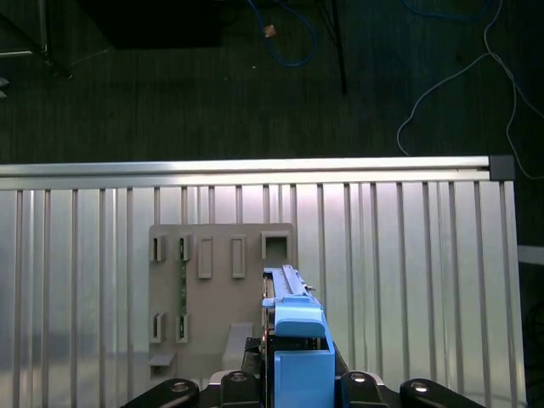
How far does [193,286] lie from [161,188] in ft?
0.49

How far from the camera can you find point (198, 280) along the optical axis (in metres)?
0.47

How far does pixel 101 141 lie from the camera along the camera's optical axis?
4.257 feet

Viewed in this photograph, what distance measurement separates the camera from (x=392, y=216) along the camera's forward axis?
0.50 meters

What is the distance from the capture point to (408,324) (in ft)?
1.61

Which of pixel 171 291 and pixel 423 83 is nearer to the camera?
pixel 171 291

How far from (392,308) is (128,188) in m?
0.42

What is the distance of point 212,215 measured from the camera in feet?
1.60

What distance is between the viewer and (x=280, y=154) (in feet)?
4.31

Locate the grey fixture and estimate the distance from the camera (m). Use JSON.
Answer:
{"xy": [212, 297], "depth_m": 0.472}

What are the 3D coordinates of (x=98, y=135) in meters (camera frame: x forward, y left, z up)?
(1.299, 0.678, 0.283)

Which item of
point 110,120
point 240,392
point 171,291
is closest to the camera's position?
point 240,392

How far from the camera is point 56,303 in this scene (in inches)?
18.69

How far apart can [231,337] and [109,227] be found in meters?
0.24

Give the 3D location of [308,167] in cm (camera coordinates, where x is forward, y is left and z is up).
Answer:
(49.4, -5.2, 5.9)

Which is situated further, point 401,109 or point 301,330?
point 401,109

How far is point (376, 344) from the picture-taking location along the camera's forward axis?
488 mm

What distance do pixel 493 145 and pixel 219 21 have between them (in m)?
1.21
